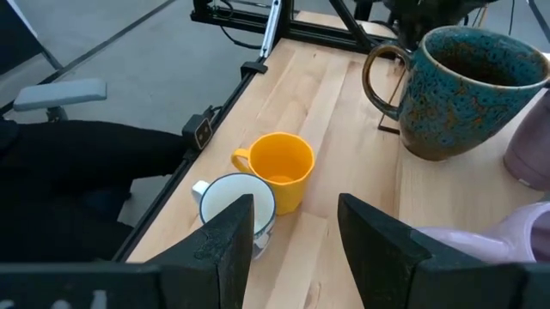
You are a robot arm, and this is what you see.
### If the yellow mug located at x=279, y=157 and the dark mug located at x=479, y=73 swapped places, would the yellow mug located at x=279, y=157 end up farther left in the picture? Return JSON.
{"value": "no"}

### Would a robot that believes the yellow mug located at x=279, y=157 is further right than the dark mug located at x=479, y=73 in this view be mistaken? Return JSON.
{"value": "yes"}

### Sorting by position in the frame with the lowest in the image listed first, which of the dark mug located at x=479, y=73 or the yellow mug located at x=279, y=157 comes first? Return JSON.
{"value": "the yellow mug"}

